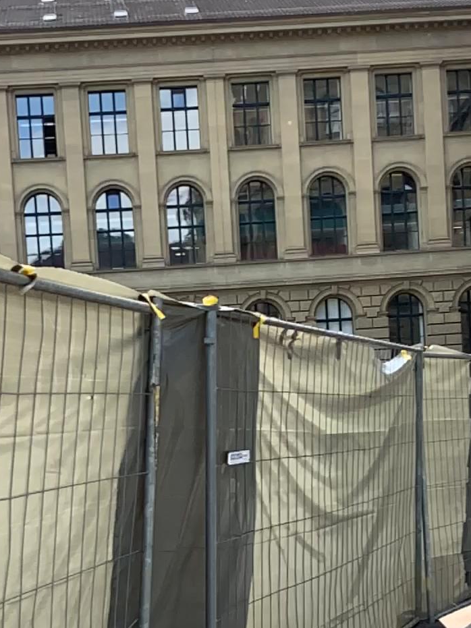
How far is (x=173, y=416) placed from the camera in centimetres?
404

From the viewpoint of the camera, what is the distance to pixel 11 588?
2.97 meters

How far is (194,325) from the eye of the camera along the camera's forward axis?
4.10m

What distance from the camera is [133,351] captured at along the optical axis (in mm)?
3822

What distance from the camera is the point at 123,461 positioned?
151 inches

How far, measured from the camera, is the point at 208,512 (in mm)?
4218
